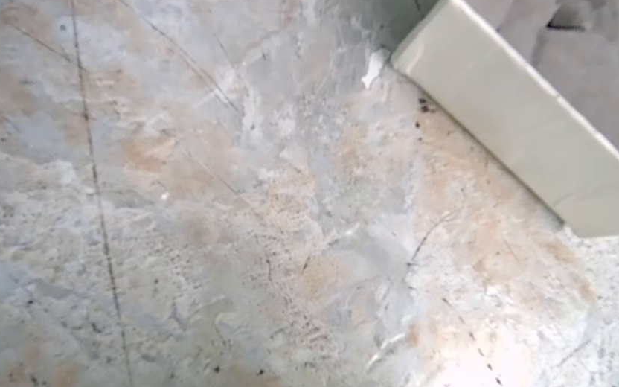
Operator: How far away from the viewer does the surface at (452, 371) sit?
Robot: 12.8 centimetres
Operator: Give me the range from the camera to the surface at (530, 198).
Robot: 13.9 centimetres
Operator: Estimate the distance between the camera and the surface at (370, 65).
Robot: 13.3 centimetres
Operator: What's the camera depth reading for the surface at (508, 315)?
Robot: 13.3 centimetres
